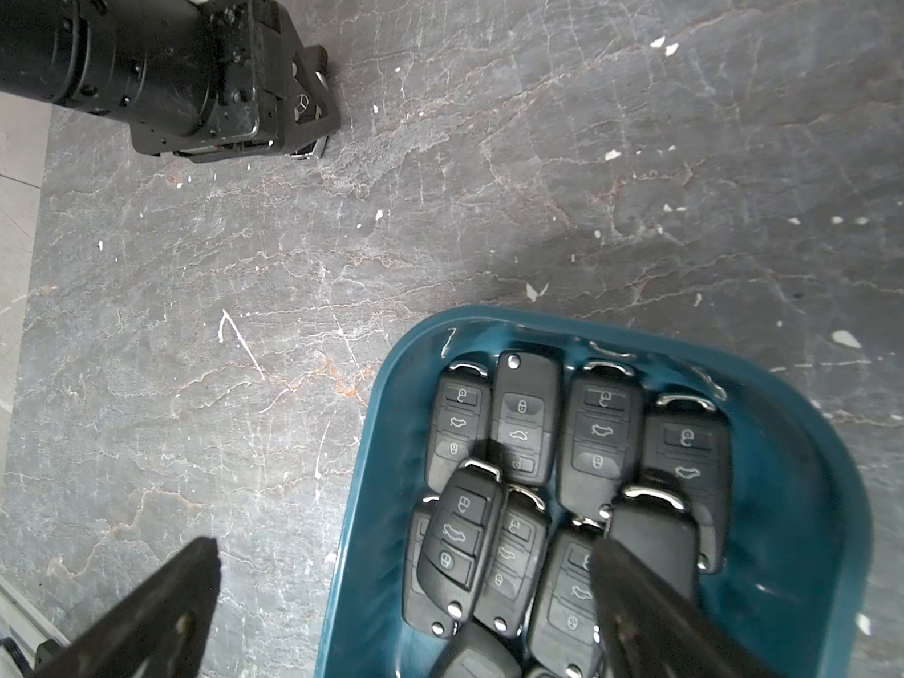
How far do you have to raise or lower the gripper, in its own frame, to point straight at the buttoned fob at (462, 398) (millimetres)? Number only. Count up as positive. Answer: -31
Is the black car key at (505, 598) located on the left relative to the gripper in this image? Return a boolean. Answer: False
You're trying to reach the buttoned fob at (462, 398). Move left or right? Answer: right
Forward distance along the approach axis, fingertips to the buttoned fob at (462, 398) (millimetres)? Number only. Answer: 107
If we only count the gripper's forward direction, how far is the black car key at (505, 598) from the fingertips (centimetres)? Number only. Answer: 5.5
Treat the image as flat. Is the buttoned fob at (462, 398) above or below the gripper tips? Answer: Above
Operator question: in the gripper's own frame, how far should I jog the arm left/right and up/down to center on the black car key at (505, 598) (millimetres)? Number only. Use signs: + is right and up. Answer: (47, -107)
